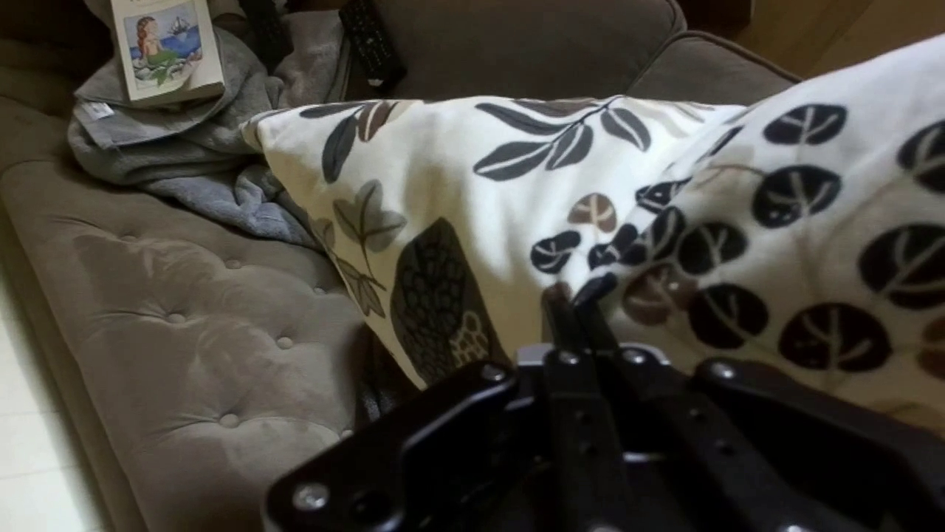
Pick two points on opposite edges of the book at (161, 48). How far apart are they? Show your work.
Physical size ≈ 13.8 cm
Endpoints: (118, 55), (215, 41)
Size in the image = √((215 - 118)² + (55 - 41)²) = 98 px
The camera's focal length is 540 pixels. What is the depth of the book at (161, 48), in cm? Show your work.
Depth = focal length × physical size / size in the image = 540 × 13.8 / 98 = 76.0 cm
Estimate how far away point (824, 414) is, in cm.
10.4
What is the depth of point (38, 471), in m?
0.594
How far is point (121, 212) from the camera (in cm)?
75.4
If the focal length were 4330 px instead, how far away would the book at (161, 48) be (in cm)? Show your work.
Depth = focal length × physical size / size in the image = 4330 × 13.8 / 98 = 609.7 cm
